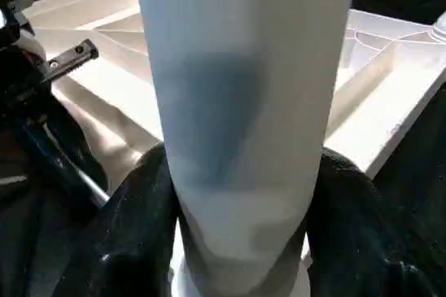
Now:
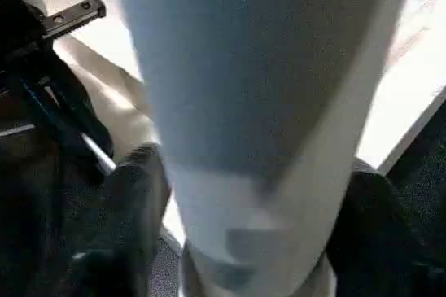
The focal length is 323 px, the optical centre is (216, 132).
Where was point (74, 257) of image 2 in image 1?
on the gripper
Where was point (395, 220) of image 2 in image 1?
on the gripper
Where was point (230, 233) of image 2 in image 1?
on the gripper
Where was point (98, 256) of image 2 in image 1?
on the gripper
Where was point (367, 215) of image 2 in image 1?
on the gripper
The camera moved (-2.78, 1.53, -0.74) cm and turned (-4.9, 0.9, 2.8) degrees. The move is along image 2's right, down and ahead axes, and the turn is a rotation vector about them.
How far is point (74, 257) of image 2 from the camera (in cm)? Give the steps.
In image 1: it moves with the camera, so can't triangulate
Depth: about 6.0 cm
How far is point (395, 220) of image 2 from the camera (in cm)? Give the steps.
In image 1: it moves with the camera, so can't triangulate
Depth: about 6.7 cm
